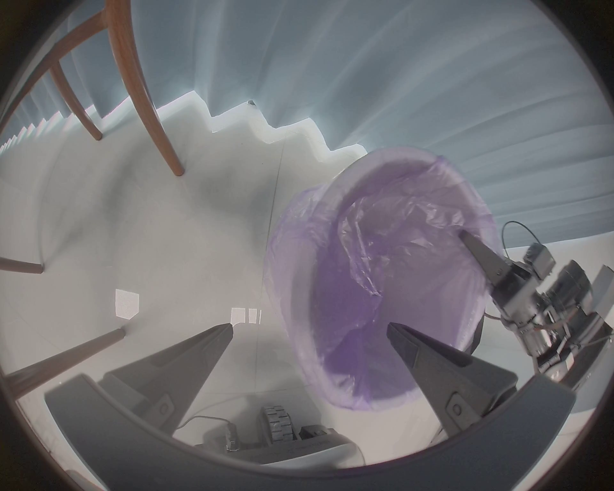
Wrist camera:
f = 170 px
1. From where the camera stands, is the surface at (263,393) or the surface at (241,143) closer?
surface at (263,393)
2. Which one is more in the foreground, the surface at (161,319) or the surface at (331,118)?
surface at (161,319)
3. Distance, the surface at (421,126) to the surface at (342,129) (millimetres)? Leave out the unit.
252
